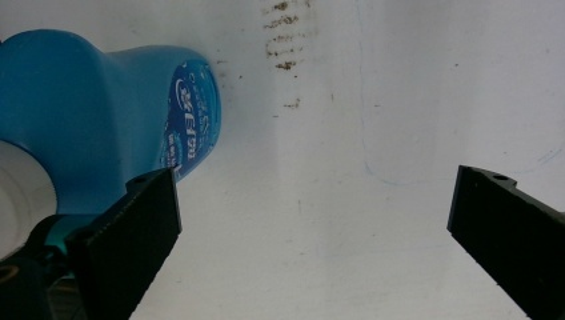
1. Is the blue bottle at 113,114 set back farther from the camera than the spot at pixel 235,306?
No
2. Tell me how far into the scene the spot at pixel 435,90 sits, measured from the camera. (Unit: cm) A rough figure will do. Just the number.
25
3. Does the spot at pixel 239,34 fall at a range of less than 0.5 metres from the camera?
Yes
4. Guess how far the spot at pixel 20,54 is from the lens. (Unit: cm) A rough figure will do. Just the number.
9
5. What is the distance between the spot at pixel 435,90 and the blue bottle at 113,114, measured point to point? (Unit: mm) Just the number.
243
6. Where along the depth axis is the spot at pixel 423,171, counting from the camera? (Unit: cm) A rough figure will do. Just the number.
27
